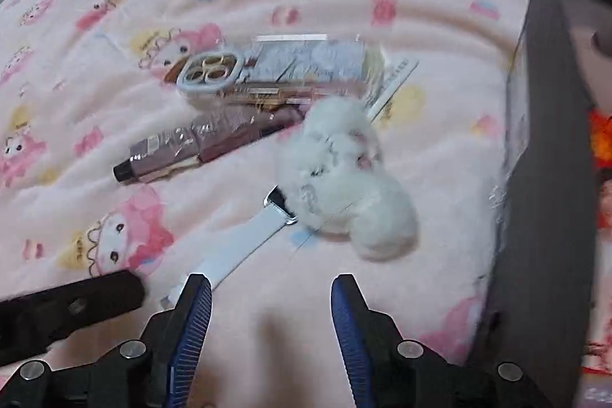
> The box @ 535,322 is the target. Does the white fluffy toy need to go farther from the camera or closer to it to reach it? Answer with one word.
closer
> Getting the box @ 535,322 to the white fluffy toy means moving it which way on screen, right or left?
left
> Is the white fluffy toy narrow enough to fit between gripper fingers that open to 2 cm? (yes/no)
no
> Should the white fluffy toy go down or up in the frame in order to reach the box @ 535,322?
down
